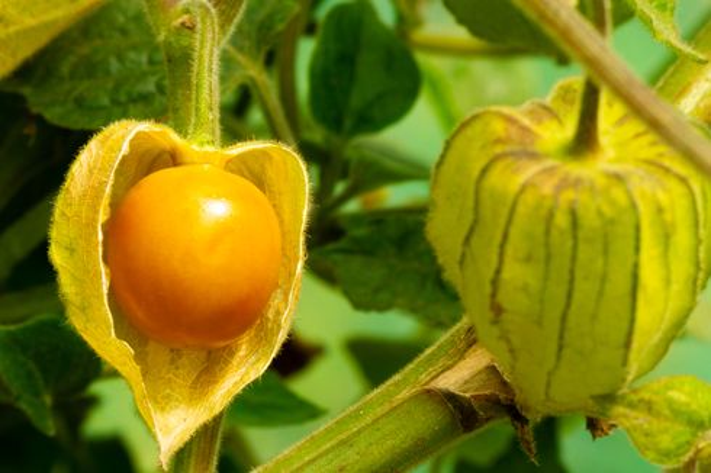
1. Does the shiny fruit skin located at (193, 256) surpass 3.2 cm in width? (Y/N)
N.
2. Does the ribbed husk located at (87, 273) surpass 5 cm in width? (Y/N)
N.
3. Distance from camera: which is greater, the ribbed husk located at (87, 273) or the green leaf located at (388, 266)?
The green leaf.
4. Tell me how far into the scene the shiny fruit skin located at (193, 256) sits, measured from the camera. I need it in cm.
Approximately 21.4 cm.
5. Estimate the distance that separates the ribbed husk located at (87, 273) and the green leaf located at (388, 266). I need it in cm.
Approximately 7.2 cm.
